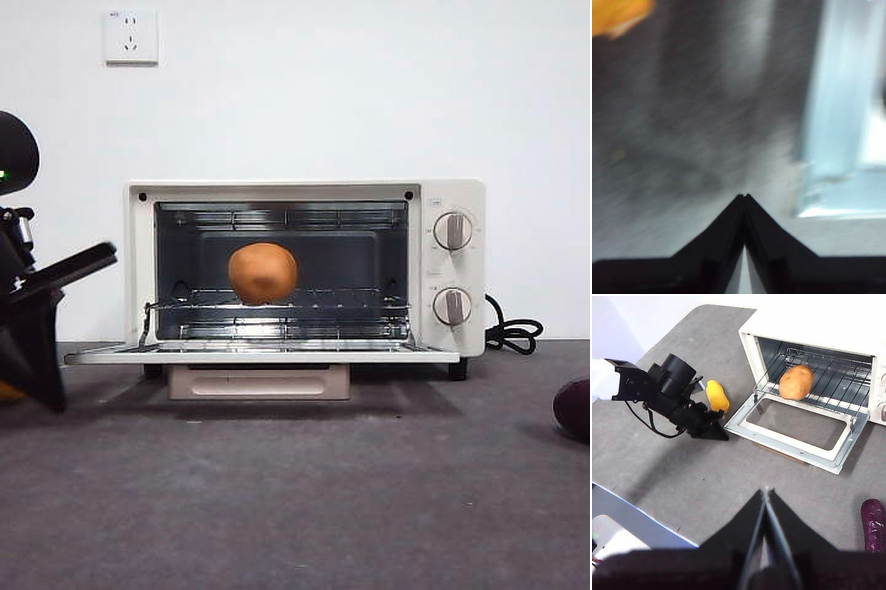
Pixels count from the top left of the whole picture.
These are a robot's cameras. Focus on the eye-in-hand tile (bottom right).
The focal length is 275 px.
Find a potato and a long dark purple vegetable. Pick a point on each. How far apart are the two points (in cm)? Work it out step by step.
Potato: at (797, 381), depth ≈ 58.5 cm
Long dark purple vegetable: at (874, 531), depth ≈ 45.6 cm
Gap in the image plane ≈ 30.0 cm
Depth gap = 58.5 − 45.6 = 12.9 cm
Straight-line distance = √(gap in the image plane² + depth gap²) = √(30.0² + 12.9²) = 32.7 cm
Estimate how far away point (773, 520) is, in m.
0.099
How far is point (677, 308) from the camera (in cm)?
119.8
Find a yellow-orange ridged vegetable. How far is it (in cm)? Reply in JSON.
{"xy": [717, 396], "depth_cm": 73.2}
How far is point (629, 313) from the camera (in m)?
1.369
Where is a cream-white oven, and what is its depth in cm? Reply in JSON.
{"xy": [855, 321], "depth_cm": 53.1}
